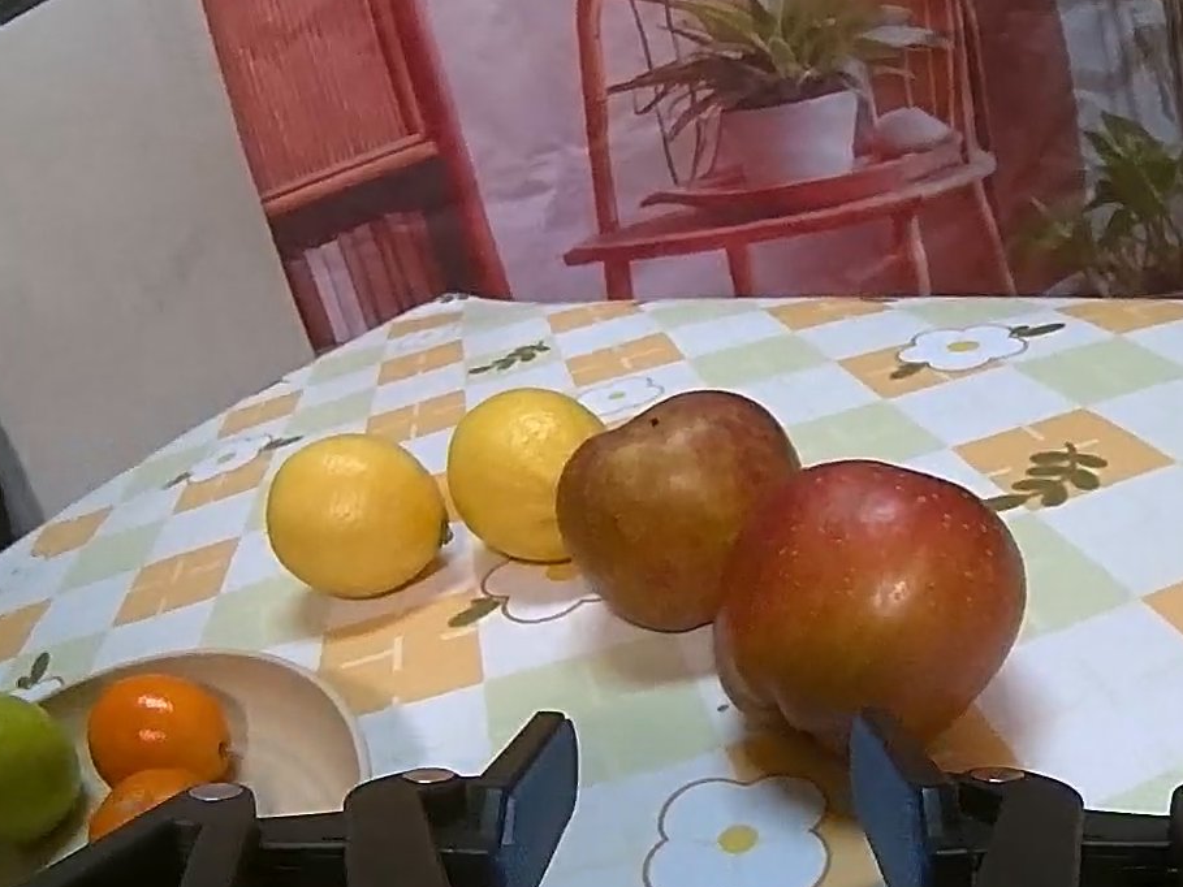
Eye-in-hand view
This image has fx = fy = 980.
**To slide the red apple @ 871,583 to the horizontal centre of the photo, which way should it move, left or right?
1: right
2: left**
2: left

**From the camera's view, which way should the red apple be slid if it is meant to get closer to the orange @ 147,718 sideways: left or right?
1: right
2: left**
2: left

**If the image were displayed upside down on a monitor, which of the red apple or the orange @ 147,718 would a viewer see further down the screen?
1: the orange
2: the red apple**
2: the red apple

